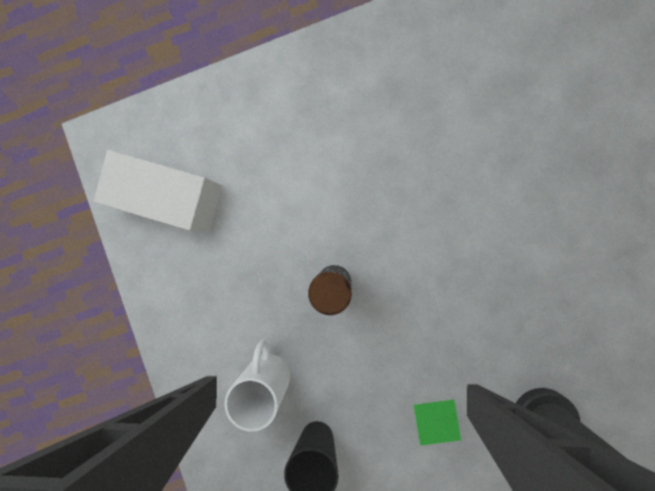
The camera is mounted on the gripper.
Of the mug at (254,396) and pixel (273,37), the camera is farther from pixel (273,37).
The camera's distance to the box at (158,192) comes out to 19.5 in.
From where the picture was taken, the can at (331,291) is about 16.4 in away.
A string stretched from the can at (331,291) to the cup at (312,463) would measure 11.7 in.
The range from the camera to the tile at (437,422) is 21.3 in.
